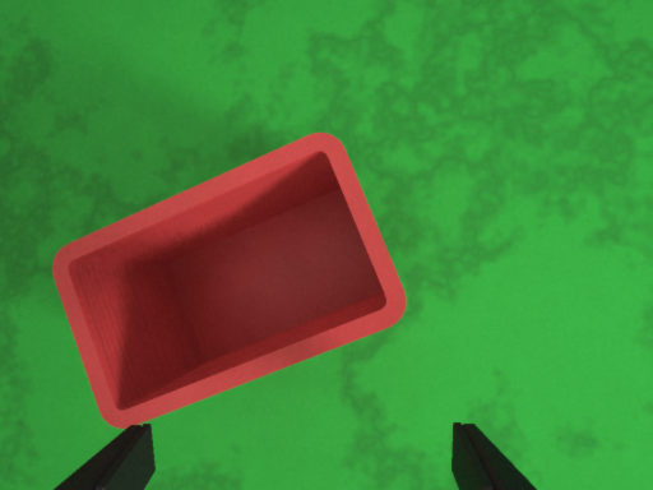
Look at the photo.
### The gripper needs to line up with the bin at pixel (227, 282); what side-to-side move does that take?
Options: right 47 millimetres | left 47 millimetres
left 47 millimetres

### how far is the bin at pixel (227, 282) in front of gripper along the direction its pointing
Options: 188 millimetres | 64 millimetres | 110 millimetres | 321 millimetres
110 millimetres

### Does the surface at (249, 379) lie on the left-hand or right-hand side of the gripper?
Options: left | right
left

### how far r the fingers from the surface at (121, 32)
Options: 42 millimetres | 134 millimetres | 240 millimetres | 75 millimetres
240 millimetres

